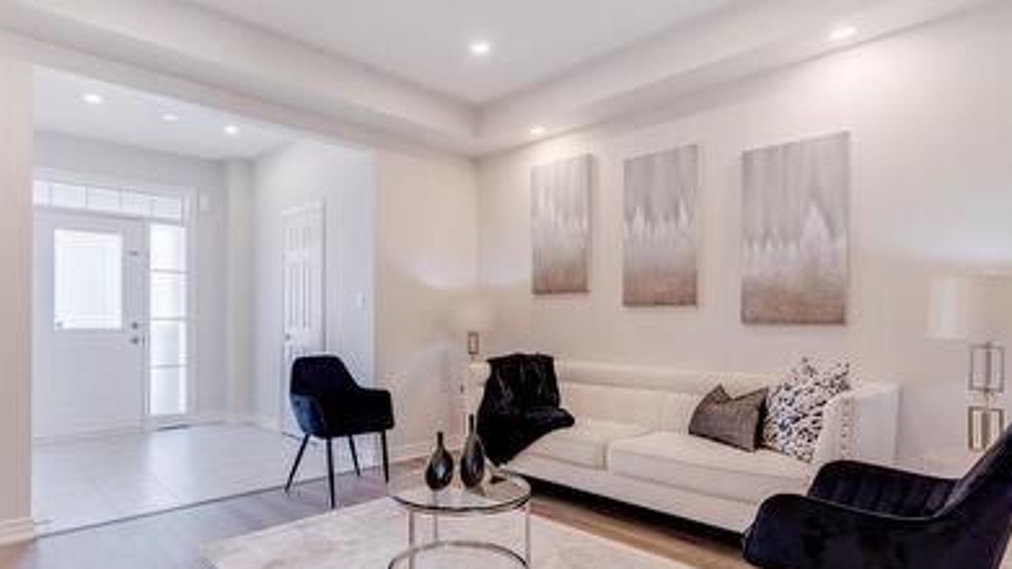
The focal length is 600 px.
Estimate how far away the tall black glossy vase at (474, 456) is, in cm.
265.8
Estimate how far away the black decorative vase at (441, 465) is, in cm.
256.4
